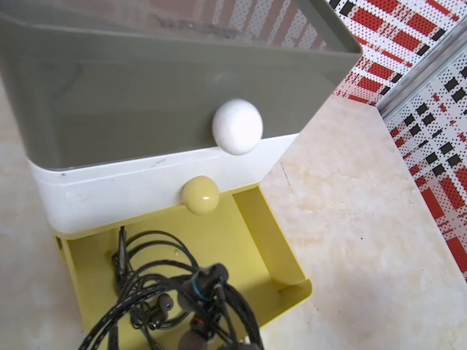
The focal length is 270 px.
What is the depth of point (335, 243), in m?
0.400
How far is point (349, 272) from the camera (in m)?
0.384
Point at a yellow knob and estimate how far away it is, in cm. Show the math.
Location: (200, 194)
Edge pixels: (190, 180), (211, 211)
Apparent size = sqrt((211 - 190)^2 + (211 - 180)^2) = 37 px
Real size ≈ 2.7 cm
Distance = focal length * real size / apparent size = 270 * 2.7 / 37 = 19.7 cm
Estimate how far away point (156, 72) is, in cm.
11.2
